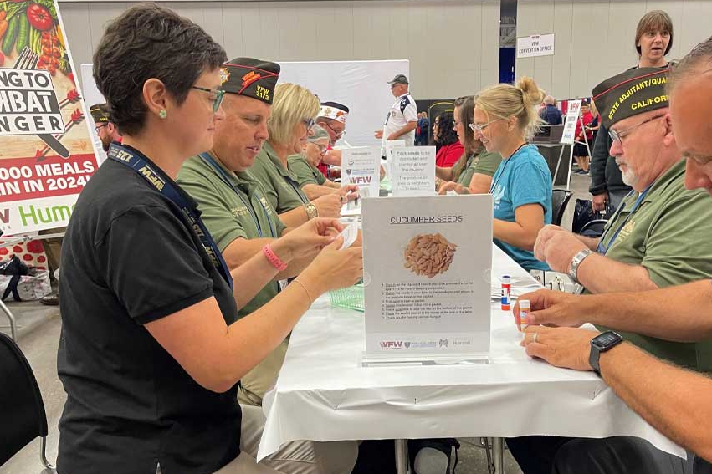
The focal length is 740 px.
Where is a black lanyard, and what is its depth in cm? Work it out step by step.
Position in the image: (175, 201)
Opposite edges: (117, 143), (230, 287)
Span in the image = √((230 − 117)² + (287 − 143)²) = 183 px
True span ≈ 32.1 cm
Depth = focal length × true span / span in the image = 740 × 32.1 / 183 = 129.8 cm
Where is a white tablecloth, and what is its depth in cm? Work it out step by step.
Position in the image: (434, 390)
Opposite edges: (279, 379), (683, 451)
Span in the image = √((683 − 279)² + (451 − 379)²) = 410 px
True span ≈ 73.1 cm
Depth = focal length × true span / span in the image = 740 × 73.1 / 410 = 131.9 cm
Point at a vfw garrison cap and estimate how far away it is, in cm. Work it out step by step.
Position in the image: (632, 94)
Opposite edges: (596, 107), (669, 76)
Span in the image = √((669 − 596)² + (107 − 76)²) = 79 px
True span ≈ 18.6 cm
Depth = focal length × true span / span in the image = 740 × 18.6 / 79 = 174.2 cm
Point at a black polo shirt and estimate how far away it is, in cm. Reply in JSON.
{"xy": [122, 354], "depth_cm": 124.2}
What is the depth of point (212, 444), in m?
1.32
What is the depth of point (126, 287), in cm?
117.7
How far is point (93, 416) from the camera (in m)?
1.26
